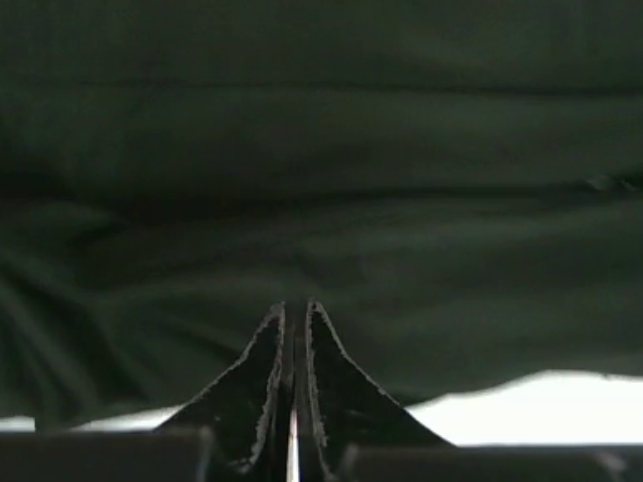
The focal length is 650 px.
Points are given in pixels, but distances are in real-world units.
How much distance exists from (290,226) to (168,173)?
0.150 feet

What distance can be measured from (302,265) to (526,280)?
0.098m

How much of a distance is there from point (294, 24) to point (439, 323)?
0.130m

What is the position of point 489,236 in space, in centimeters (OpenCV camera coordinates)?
(6.5, -0.2, 25.4)

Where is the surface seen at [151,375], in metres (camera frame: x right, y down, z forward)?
(-0.061, 0.048, 0.231)

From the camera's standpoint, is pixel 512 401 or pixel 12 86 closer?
pixel 12 86

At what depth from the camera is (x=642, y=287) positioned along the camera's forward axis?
11.22 inches

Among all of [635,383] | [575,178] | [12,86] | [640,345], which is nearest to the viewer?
[12,86]

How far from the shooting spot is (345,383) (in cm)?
9.7

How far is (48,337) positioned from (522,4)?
19.3 centimetres

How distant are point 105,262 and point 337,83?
95mm

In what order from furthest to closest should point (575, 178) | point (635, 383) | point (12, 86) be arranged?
point (635, 383) > point (575, 178) > point (12, 86)

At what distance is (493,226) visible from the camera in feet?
0.828

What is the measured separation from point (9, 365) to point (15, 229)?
4.9 cm

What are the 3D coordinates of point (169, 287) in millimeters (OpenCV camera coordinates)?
(-51, 16, 217)

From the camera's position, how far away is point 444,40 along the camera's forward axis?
0.215 metres

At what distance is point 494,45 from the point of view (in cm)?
22.2

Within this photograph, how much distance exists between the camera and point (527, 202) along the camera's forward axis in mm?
257

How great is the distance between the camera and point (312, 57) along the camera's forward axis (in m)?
0.205

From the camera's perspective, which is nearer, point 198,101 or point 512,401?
point 198,101

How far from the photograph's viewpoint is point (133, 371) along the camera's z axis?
8.96 inches

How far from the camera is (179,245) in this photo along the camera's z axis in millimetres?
216

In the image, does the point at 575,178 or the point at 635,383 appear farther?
the point at 635,383
